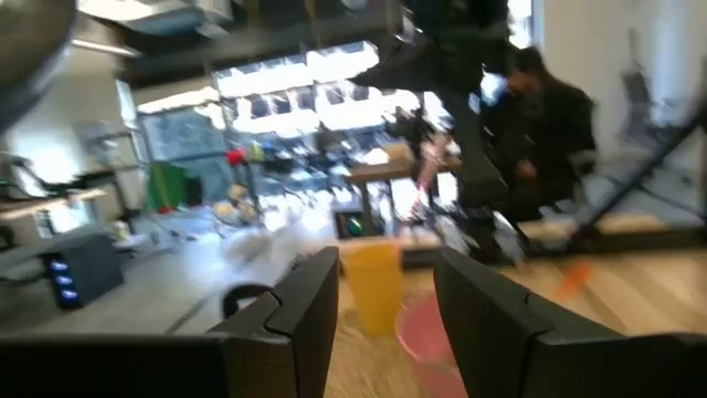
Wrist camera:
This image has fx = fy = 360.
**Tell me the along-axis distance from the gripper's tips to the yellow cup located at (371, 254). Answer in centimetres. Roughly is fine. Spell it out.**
thirty-five centimetres

